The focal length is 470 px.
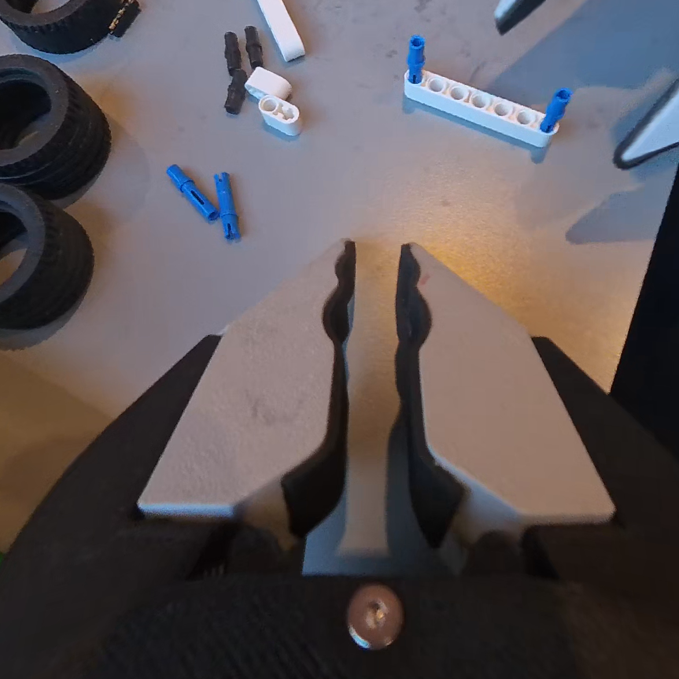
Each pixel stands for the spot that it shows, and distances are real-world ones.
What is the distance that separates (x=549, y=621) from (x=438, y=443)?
28 millimetres

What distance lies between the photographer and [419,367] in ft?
0.29

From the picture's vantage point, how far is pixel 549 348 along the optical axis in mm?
89

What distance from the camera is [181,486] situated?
7.2 cm

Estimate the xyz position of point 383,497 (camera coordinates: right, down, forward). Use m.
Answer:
(0.015, 0.045, 0.143)

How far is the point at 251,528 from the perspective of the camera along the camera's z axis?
67 millimetres

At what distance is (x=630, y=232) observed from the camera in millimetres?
142

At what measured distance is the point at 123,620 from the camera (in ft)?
0.18

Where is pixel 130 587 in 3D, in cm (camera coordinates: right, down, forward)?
(-2.4, 2.9, 6.2)

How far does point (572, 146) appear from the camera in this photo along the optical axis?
0.15m

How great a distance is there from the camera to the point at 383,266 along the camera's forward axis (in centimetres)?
15.2

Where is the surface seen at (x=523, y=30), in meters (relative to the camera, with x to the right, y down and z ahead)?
(0.070, -0.117, 0.157)

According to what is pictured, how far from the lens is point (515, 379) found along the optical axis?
83 mm
